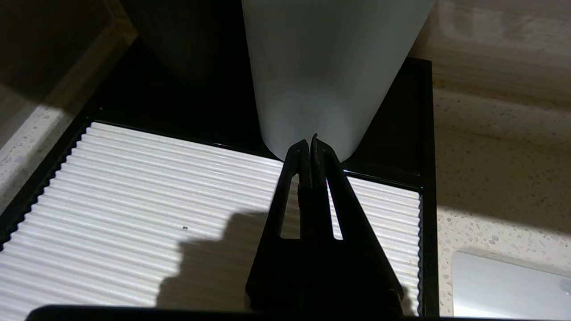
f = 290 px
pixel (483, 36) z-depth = 230 mm
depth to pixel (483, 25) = 224 mm
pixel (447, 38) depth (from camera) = 238 mm
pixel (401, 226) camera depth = 212 mm
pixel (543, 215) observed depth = 226 mm
